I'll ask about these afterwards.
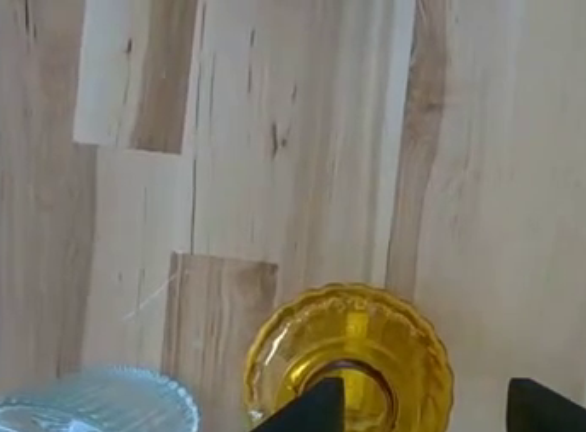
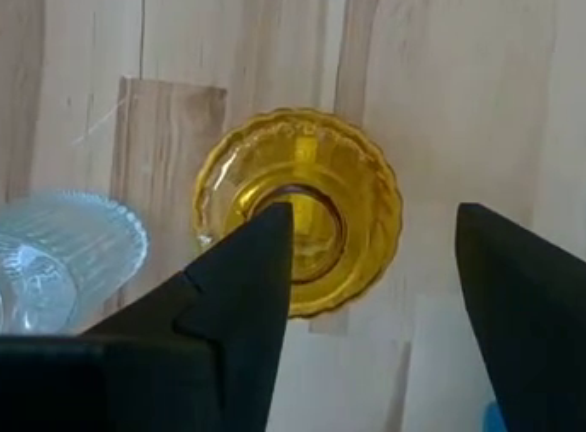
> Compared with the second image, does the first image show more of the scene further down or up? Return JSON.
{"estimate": "up"}
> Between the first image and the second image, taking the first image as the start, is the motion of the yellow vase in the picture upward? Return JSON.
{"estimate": "yes"}
